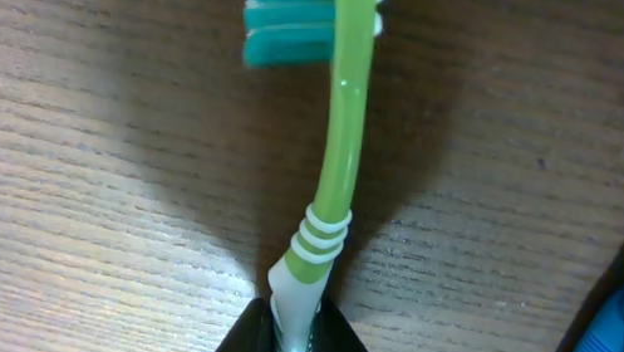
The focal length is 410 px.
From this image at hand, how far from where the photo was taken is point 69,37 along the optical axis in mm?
63

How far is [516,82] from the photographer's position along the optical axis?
6.4 centimetres

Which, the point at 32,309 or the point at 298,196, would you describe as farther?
the point at 32,309

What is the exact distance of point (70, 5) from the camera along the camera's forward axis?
0.199 feet

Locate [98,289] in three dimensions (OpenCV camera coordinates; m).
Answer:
(-0.052, 0.028, 0.096)

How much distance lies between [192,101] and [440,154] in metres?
0.04

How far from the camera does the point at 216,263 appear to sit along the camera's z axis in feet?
0.29

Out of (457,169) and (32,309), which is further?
(32,309)

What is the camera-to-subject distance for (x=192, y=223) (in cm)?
8.2

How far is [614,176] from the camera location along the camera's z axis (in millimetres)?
71

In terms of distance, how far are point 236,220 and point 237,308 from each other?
2.7 centimetres

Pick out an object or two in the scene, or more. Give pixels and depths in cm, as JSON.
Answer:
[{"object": "green toothbrush", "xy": [338, 137], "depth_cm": 6.7}]

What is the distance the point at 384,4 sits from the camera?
59 millimetres

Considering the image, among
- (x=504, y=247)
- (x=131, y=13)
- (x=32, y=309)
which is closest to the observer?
(x=131, y=13)

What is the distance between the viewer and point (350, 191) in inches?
2.85

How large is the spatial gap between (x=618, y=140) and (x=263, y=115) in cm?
5.7

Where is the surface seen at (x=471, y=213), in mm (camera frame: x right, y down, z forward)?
(29, 7, 77)

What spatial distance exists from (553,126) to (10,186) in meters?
0.10
